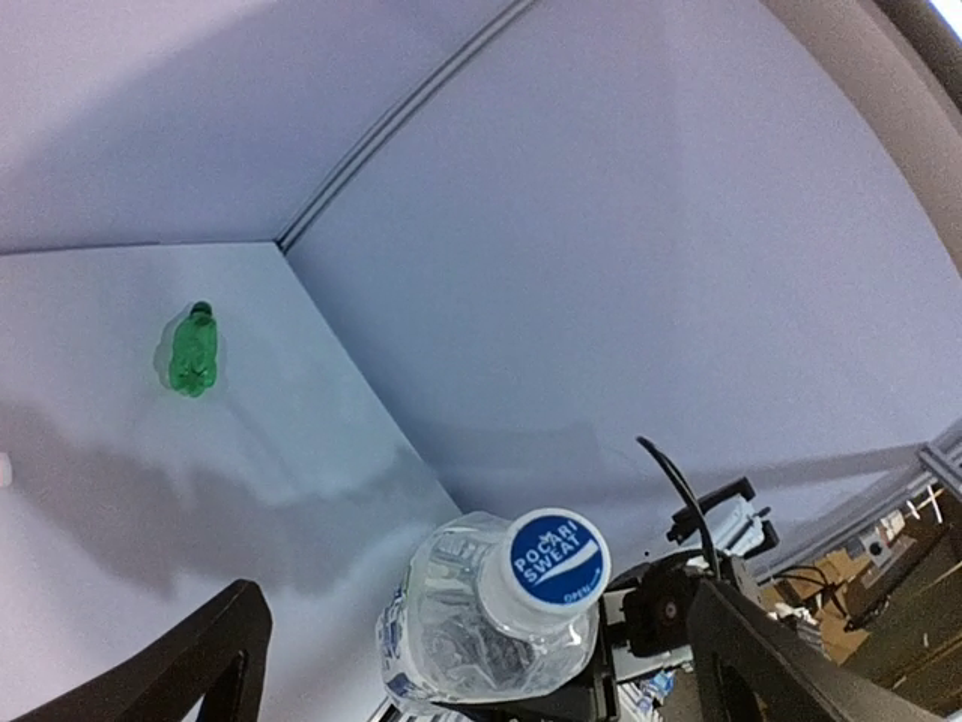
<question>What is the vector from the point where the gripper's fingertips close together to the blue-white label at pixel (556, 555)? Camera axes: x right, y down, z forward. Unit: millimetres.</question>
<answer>[19, -2, 27]</answer>
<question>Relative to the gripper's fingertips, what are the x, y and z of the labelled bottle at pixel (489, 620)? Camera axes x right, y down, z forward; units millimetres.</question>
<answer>[3, 21, 36]</answer>
